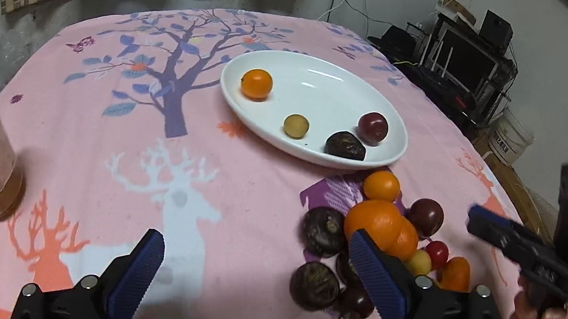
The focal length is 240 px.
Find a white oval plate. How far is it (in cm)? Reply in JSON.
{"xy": [342, 85], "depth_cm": 36.9}
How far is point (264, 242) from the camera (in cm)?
18.3
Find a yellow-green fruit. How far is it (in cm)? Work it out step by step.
Location: (296, 125)
Opposite edges: (283, 124), (308, 129)
Size in pixels = √((308 − 283)² + (129 − 124)²) = 25 px
Actual size ≈ 2.7 cm
Distance = focal length × actual size / size in pixels = 240 × 2.7 / 25 = 25.9 cm
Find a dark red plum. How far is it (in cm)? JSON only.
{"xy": [372, 127], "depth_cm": 26.5}
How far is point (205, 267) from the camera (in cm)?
16.0
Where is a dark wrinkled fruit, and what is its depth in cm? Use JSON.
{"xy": [345, 145], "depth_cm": 23.1}
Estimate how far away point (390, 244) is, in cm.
15.3
